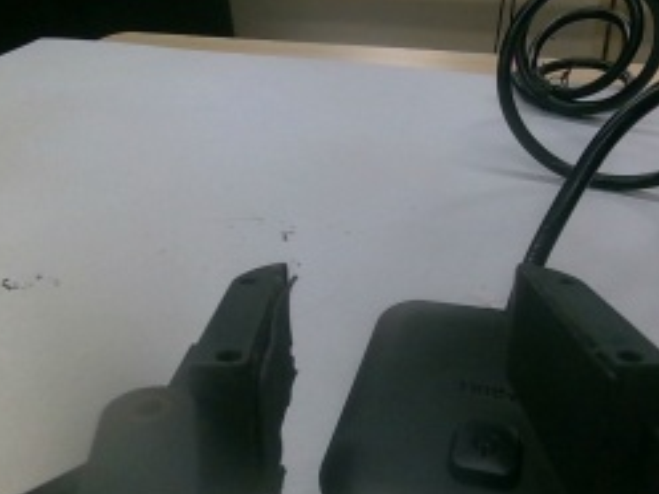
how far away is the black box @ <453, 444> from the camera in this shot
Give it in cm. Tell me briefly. 10.4 cm, roughly.
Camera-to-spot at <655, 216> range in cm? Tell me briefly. 25.0 cm, roughly.
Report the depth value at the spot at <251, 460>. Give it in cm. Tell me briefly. Estimated at 8.0 cm.
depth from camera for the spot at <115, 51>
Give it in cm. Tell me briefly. 56.3 cm or so.
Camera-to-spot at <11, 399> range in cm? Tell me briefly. Around 20.9 cm.
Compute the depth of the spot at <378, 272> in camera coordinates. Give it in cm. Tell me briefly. I'd estimate 24.2 cm.
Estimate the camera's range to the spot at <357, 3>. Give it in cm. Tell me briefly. It's roughly 156.1 cm from the lens.
